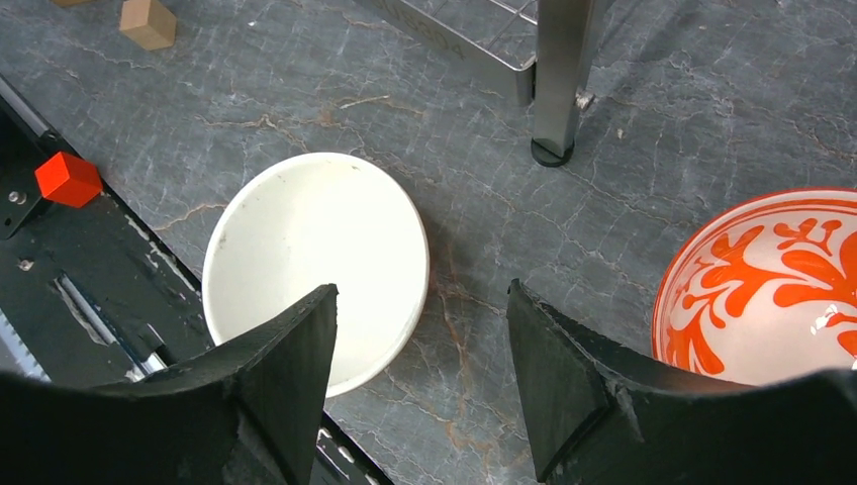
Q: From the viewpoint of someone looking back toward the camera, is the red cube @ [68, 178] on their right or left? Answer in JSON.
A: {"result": "right"}
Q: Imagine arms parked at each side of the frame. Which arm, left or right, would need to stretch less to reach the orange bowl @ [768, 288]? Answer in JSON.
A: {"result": "right"}
